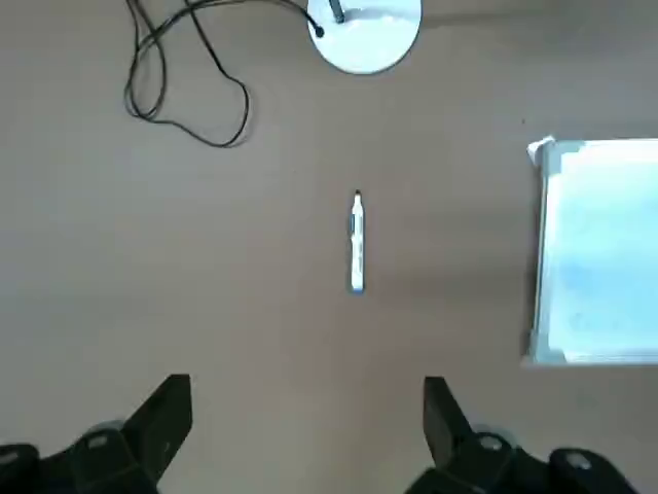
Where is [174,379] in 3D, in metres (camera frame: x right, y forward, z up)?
(-0.053, 0.134, -0.043)

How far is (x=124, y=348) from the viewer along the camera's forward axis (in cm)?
57.8

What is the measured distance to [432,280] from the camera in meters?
0.542

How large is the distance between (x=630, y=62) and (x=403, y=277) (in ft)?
1.262

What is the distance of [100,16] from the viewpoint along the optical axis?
1.670 feet

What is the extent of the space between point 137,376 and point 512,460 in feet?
1.991

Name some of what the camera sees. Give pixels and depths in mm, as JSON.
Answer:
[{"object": "marker", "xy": [355, 247], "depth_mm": 538}]

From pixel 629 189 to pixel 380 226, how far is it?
1.043ft

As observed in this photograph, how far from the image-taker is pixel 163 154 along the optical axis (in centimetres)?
53.3

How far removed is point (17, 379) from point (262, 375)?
373mm

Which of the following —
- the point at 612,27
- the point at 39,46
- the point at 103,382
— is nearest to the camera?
the point at 612,27

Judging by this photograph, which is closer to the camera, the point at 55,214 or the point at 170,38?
the point at 170,38

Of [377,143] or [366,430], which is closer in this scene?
[377,143]

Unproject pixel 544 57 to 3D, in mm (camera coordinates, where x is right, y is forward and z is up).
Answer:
(266, 491, 243)

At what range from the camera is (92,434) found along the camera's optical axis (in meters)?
0.098

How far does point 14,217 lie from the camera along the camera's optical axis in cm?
55.6

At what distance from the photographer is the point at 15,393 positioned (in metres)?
0.598

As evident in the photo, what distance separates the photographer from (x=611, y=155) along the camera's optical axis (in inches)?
19.54
